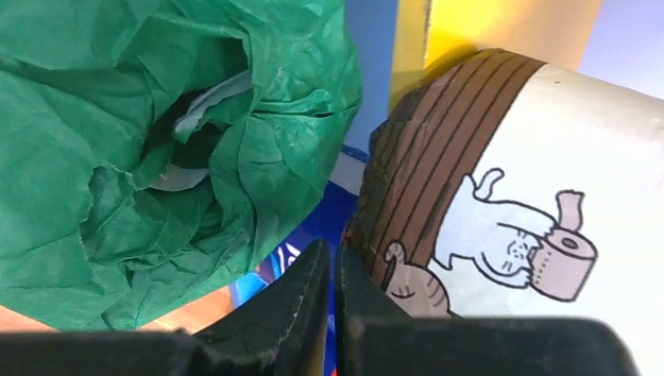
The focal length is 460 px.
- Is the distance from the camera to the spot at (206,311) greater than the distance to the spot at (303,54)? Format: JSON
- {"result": true}
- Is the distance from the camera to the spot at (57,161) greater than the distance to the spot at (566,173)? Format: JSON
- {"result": false}
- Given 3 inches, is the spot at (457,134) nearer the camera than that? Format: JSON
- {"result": false}
